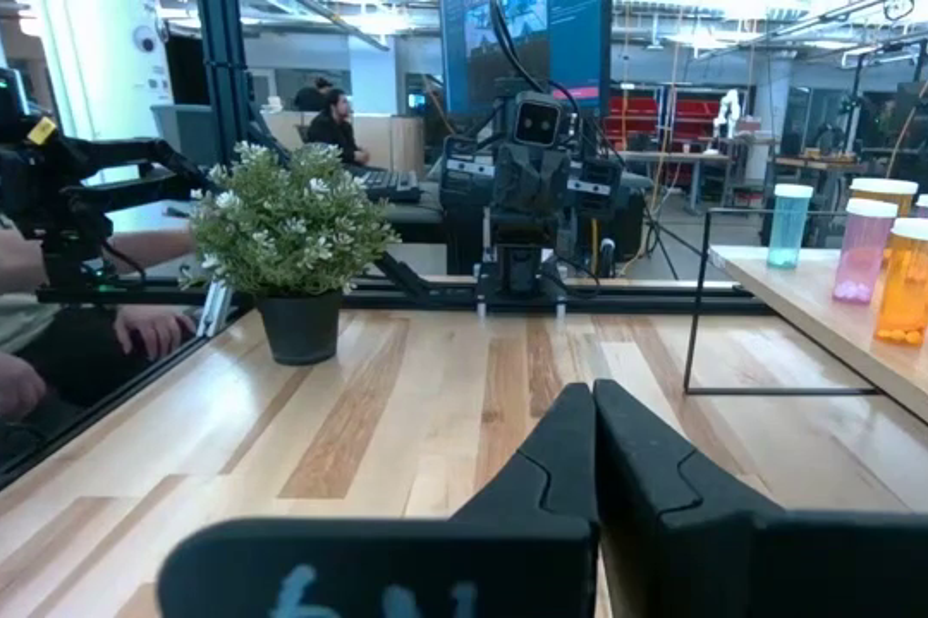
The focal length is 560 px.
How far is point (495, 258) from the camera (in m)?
0.798
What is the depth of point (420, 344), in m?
0.648
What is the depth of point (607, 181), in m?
0.591
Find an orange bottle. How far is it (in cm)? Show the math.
Pixel: (925, 237)
Edge pixels: (906, 345), (927, 219)
Size in pixels = √((927 − 906)² + (345 − 219)²) = 128 px
Real size ≈ 6.2 cm
Depth = focal length × real size / size in pixels = 560 × 6.2 / 128 = 27.1 cm
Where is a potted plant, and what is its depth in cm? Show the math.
Pixel: (291, 230)
Edge pixels: (236, 289), (362, 188)
Size in pixels = √((362 − 236)² + (289 − 188)²) = 161 px
Real size ≈ 15.4 cm
Depth = focal length × real size / size in pixels = 560 × 15.4 / 161 = 53.6 cm
